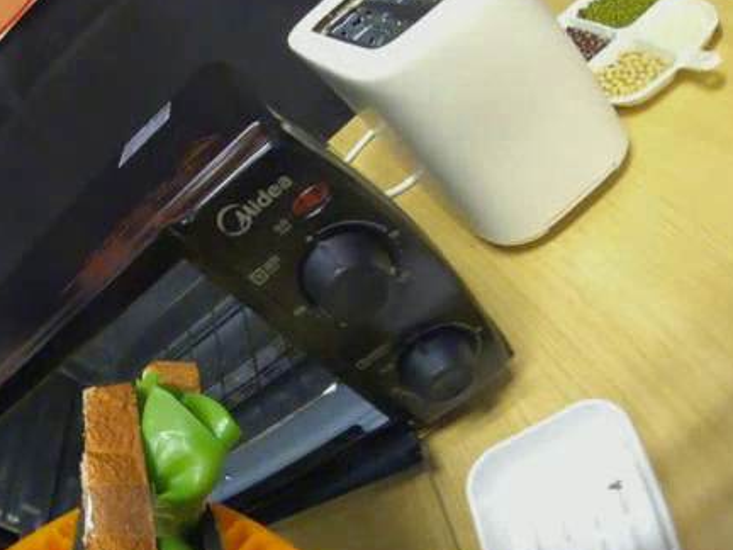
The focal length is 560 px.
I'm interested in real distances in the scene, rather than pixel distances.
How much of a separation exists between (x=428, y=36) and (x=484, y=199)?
10.1 cm

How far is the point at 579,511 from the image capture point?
0.691 ft

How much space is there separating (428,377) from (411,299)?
0.134ft

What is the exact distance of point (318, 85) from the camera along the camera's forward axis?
0.590 m

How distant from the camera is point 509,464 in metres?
0.242

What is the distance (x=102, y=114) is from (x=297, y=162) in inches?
19.25

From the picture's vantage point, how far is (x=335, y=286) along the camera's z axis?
17.6 cm

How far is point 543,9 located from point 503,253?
15.7cm

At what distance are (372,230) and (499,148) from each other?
0.121m

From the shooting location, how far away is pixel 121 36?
0.499 m

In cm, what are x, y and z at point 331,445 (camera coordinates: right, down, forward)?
(-1.3, 9.8, 27.1)

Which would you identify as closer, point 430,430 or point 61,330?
point 61,330

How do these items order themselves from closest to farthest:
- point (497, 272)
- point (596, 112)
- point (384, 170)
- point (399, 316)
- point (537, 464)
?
point (399, 316) < point (537, 464) < point (596, 112) < point (497, 272) < point (384, 170)

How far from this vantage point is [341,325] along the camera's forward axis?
0.194 metres

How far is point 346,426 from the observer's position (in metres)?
0.272

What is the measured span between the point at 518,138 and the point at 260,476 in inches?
9.39

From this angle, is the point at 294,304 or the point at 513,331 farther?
the point at 513,331

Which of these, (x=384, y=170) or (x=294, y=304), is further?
(x=384, y=170)

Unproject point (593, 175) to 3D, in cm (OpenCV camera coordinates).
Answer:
(12.9, -5.9, 28.2)

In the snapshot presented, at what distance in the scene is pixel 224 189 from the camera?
15.5cm

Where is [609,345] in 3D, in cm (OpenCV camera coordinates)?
(12.4, 3.6, 25.4)

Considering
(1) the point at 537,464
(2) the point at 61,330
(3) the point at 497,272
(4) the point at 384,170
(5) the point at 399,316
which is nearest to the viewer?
(2) the point at 61,330

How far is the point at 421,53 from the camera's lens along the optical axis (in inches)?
9.16
